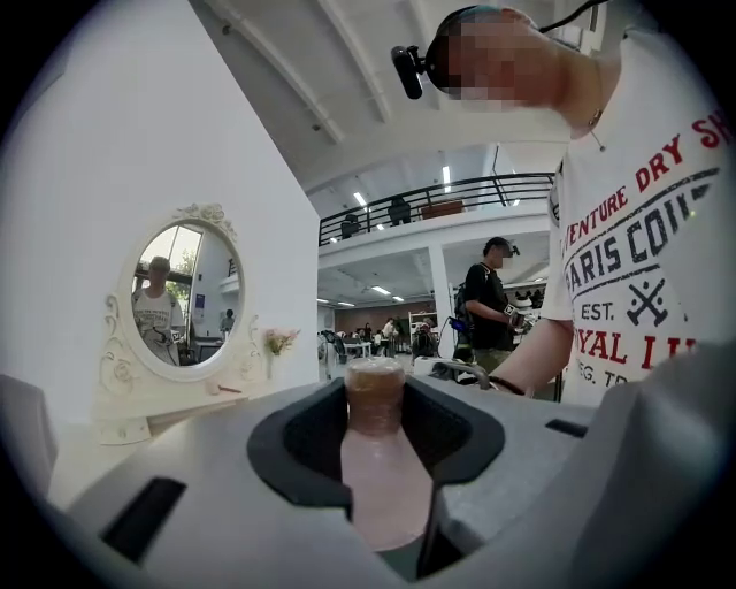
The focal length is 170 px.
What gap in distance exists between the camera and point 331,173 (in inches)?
169.76

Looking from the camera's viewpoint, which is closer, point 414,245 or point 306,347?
point 306,347

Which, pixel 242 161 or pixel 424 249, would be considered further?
pixel 424 249

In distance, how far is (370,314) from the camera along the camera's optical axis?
5915mm

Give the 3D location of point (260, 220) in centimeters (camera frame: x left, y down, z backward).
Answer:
(60.7, -40.9, -83.0)

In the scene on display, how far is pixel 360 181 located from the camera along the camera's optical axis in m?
4.64

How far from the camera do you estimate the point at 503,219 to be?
2.39 metres

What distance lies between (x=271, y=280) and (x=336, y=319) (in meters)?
5.03

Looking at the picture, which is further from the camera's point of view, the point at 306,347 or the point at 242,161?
the point at 306,347

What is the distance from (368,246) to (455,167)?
366.7 centimetres

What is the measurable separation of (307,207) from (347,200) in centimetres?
467.7

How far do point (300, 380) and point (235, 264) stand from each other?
788 mm

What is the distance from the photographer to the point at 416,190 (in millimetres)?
3362

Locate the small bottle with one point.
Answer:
[378,460]

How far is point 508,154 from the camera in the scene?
9.199 ft

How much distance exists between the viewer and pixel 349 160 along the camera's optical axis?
13.352ft

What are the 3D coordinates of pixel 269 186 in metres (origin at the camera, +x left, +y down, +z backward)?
(0.627, -0.670, -0.898)

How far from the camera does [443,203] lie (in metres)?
3.11
